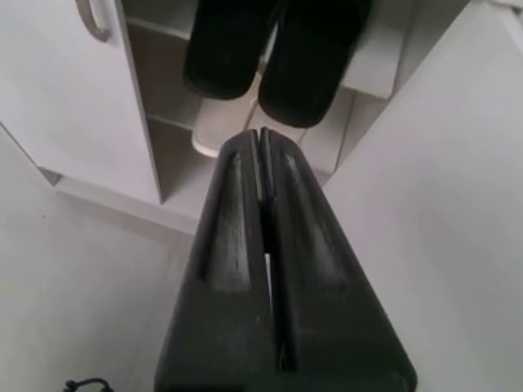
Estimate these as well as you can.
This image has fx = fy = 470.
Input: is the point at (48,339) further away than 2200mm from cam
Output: No.
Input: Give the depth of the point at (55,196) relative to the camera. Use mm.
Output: 1086mm.
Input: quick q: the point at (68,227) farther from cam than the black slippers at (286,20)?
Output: Yes.
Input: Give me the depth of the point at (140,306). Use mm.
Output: 1022mm.
